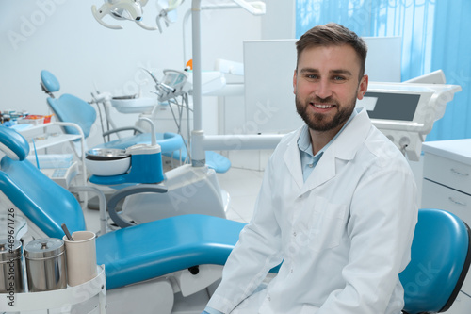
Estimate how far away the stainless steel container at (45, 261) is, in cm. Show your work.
Edges: (45, 237), (45, 291)
Real size ≈ 12.7 cm
Size in pixels = 291 − 237 = 54 px
Focal length ≈ 460 px
Distance from the camera = focal length × real size / size in pixels = 460 × 12.7 / 54 = 108.2 cm
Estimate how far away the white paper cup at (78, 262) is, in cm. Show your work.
Edges: (77, 231), (83, 283)
Real size ≈ 13.1 cm
Size in pixels = √((83 − 77)² + (283 − 231)²) = 52 px
Distance from the camera = focal length × real size / size in pixels = 460 × 13.1 / 52 = 115.9 cm
